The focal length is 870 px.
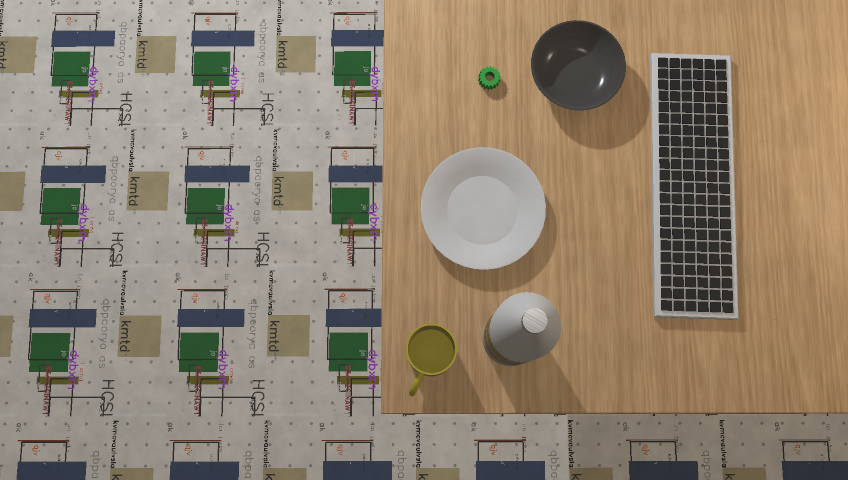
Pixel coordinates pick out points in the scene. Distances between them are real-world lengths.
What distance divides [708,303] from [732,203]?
16.7cm

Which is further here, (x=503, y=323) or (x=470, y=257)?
(x=470, y=257)

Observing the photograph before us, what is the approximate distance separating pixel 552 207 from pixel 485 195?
10.9 cm

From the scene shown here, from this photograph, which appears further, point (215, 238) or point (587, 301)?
point (215, 238)

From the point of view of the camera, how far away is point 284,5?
7.349 ft

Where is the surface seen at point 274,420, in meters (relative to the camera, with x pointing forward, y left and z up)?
(2.053, 0.354, -0.427)

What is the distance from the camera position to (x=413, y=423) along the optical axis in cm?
205.1

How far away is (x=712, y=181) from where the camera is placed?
1.384 meters

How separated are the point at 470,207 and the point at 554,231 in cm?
14.0

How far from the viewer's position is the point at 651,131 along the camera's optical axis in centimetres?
141.1

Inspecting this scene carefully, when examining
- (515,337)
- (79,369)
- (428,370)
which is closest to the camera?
(515,337)

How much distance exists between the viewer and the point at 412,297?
4.488ft

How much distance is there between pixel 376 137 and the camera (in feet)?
7.140

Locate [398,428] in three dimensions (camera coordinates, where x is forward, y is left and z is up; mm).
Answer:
(2049, 60, -445)

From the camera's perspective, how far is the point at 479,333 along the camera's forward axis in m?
1.358

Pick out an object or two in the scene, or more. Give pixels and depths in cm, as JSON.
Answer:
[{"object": "gear", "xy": [489, 83], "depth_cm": 141.4}, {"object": "keyboard", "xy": [693, 187], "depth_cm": 138.2}]

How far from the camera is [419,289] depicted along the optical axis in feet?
4.496

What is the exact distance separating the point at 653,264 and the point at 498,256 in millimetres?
245
